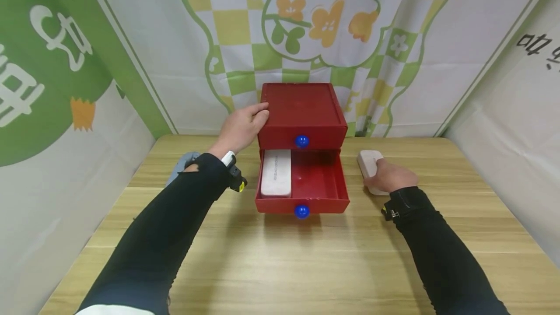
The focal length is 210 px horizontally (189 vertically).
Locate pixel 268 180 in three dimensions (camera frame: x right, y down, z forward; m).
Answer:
(-0.040, 0.058, 0.473)

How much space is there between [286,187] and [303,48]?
0.365 m

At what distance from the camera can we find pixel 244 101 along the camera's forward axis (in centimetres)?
61.4

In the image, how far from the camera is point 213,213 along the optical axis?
20.68 inches

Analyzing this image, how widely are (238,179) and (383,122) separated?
531 mm

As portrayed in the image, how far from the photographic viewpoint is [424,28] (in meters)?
0.484

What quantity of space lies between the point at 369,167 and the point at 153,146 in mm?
676

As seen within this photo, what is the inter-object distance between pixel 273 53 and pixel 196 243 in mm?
521

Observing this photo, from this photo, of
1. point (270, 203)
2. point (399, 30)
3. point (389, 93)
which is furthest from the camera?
point (389, 93)

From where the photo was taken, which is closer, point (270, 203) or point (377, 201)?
point (270, 203)

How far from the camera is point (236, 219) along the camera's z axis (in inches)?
20.33

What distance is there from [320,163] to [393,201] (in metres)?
0.200

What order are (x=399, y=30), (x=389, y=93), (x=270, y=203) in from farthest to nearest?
(x=389, y=93)
(x=399, y=30)
(x=270, y=203)

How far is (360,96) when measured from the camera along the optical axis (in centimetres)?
64.5

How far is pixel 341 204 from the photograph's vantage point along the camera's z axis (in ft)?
1.401

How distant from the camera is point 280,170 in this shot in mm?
491

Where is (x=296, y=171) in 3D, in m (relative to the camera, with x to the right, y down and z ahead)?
(0.025, 0.042, 0.542)

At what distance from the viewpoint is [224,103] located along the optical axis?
0.606 m

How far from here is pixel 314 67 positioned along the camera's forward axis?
0.554 meters

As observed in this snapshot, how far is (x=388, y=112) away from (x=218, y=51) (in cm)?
51.1

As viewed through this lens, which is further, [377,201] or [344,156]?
[344,156]

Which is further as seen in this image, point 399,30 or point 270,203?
point 399,30

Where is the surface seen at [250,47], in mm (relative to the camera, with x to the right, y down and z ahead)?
(-86, -285, 505)
